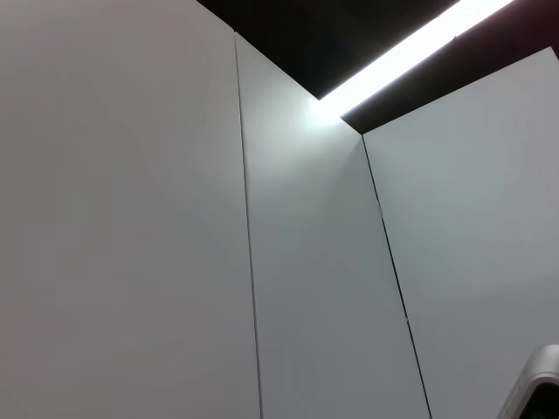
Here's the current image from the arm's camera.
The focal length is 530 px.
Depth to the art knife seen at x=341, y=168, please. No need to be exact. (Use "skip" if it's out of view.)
skip
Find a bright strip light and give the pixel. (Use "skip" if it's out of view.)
x=410, y=48
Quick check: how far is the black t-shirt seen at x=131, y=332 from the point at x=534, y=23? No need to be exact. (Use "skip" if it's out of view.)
skip
